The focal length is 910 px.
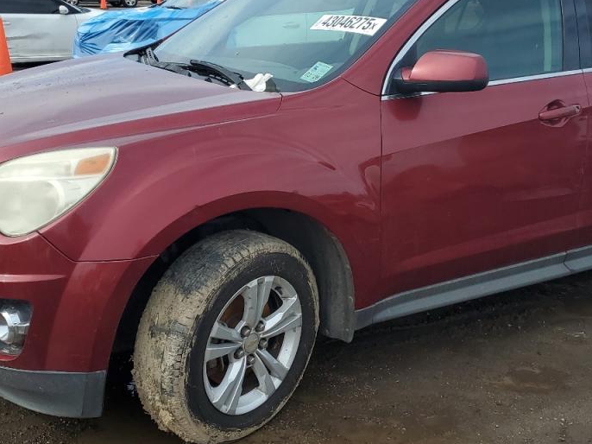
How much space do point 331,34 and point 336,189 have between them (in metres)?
0.77

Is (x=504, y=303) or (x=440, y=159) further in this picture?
(x=504, y=303)

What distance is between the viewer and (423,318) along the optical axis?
4.65 metres

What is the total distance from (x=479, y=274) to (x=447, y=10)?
3.77 feet

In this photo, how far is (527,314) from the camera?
4731 mm

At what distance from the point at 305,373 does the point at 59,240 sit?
58.6 inches

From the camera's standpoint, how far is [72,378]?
3044mm

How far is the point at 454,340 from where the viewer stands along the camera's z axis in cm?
438

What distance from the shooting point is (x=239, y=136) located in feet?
10.6

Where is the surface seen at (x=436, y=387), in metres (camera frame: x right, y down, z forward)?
(0.60, 0.70, 3.89)

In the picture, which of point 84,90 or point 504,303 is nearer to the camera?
point 84,90

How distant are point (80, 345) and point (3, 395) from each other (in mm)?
361

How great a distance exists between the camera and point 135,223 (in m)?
2.97

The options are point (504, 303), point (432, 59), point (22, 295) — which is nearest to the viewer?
point (22, 295)

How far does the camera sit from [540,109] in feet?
13.1

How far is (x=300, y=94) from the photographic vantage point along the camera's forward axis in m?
3.44

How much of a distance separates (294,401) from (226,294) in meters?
0.80

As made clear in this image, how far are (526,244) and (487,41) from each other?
93 centimetres

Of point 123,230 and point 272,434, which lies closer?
point 123,230

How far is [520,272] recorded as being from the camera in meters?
4.19

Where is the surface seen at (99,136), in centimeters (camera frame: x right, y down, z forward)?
(-65, -28, 305)

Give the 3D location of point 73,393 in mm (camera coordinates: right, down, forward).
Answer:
(-733, 565, 3065)

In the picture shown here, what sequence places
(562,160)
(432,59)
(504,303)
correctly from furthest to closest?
(504,303) > (562,160) > (432,59)
